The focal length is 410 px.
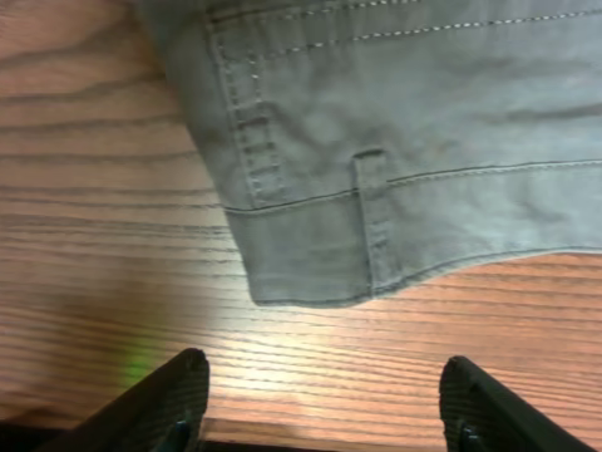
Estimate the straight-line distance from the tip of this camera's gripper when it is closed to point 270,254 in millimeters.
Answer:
52

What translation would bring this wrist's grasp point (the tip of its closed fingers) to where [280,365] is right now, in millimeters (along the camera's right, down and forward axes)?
(-15, 31, 96)

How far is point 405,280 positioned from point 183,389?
0.287 ft

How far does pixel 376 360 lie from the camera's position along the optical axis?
190mm

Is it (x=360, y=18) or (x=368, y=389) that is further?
(x=368, y=389)

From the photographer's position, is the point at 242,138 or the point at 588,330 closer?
the point at 242,138

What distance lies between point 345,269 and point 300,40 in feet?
0.238

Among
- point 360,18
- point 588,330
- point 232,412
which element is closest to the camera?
point 360,18

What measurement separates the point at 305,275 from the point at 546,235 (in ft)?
0.298

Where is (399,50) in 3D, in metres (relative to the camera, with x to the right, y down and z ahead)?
(0.029, -0.051, 0.116)

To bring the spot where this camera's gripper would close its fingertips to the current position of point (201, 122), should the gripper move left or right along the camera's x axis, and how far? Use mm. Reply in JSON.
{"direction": "left", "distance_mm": 34}

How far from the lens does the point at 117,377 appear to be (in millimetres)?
194

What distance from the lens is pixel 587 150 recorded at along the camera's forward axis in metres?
0.133

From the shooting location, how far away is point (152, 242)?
153 mm

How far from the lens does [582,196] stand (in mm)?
141

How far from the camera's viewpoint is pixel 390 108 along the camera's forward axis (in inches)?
4.89

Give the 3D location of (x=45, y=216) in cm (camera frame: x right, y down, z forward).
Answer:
(-8.9, -0.3, 14.7)

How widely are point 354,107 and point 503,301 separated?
4.34 inches

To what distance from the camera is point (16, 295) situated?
166 millimetres

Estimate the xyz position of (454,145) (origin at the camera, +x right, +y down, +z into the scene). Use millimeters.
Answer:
(51, -27, 132)

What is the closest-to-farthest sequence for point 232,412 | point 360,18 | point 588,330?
point 360,18
point 588,330
point 232,412

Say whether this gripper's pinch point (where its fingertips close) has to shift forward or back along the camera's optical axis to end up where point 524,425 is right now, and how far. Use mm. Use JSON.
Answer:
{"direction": "back", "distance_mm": 36}

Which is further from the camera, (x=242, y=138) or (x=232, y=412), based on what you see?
(x=232, y=412)

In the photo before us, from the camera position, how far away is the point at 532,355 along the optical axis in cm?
19.0

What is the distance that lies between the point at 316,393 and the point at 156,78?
0.159m

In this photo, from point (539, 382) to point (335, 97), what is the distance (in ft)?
0.600

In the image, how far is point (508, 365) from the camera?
0.193m
